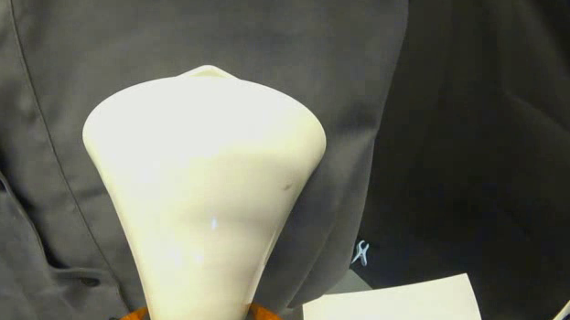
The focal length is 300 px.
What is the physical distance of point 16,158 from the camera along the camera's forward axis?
11.3 cm

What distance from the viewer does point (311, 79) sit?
0.145 m

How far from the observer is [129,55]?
0.112 meters

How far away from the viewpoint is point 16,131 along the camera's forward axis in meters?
0.108

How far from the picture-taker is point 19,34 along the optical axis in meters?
0.087

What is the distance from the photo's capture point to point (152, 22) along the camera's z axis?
0.363ft

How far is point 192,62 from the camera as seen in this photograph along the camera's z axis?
0.123m

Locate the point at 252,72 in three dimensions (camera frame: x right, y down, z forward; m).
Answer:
(-0.013, -0.047, 0.134)

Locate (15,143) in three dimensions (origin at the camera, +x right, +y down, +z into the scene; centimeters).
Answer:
(-14.3, -1.4, 11.0)

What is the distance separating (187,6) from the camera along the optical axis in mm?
112

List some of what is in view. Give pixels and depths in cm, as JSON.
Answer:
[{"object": "grey shirt", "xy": [171, 2], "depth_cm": 10.9}, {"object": "garment steamer", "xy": [204, 211], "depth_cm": 10.7}]
